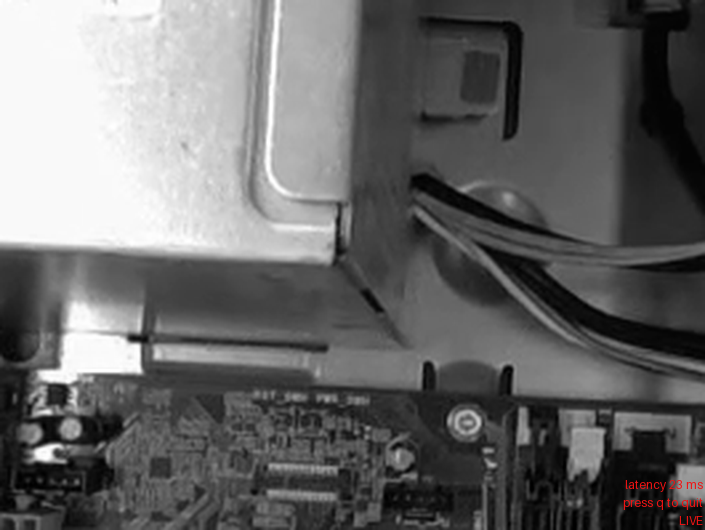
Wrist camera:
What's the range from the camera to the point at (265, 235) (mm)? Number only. 86
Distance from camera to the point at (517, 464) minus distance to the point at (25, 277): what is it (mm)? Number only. 104
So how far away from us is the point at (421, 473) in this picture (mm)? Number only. 221
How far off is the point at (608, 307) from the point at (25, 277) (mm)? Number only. 143
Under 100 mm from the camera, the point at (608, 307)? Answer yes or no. no
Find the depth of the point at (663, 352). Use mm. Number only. 219
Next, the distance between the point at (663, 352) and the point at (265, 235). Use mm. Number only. 153
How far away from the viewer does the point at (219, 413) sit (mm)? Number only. 227
